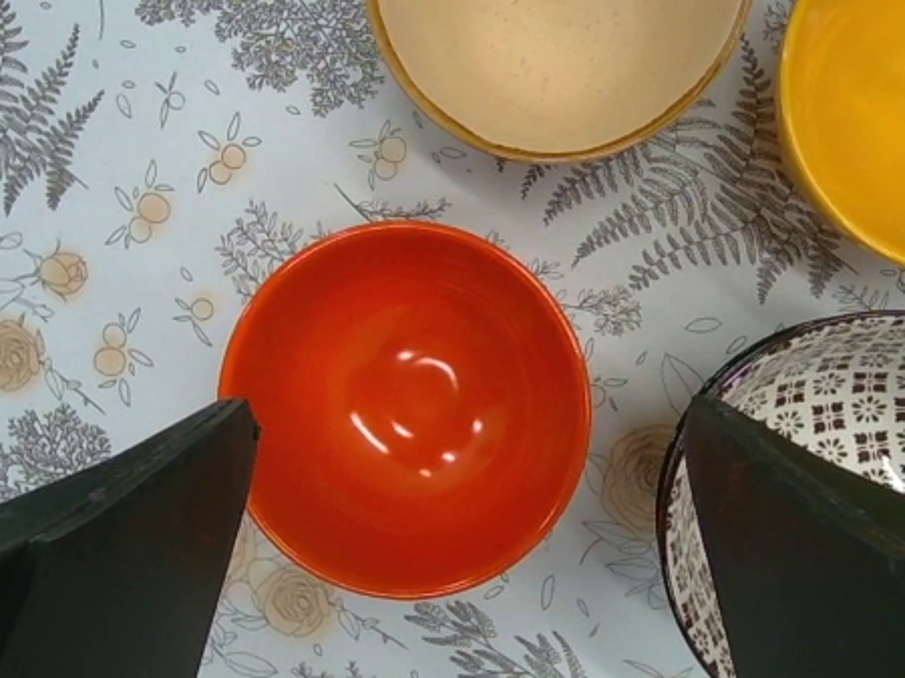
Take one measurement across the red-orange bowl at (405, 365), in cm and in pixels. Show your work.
Real span: about 10.9 cm
Edges: (365, 225), (454, 591)
Span in pixels = sqrt((454 - 365)^2 + (591 - 225)^2) = 377 px
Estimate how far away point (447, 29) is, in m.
0.261
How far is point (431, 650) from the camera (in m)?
0.289
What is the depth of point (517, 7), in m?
0.276
